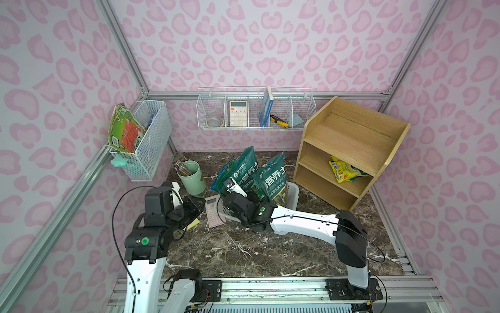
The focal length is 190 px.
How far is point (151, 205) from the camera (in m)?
0.463
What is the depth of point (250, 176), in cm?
82.4
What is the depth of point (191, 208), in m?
0.579
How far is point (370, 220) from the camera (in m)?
0.932
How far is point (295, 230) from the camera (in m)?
0.533
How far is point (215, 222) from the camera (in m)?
0.914
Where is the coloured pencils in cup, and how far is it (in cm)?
(183, 169), 93.1 cm
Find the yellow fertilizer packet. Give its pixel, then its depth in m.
(343, 172), 0.864 m
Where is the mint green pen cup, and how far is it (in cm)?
(195, 184), 97.4 cm
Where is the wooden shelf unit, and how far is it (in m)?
(345, 147), 0.795 m
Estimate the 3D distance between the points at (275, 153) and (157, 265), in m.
0.920
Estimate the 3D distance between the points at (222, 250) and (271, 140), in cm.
68.7
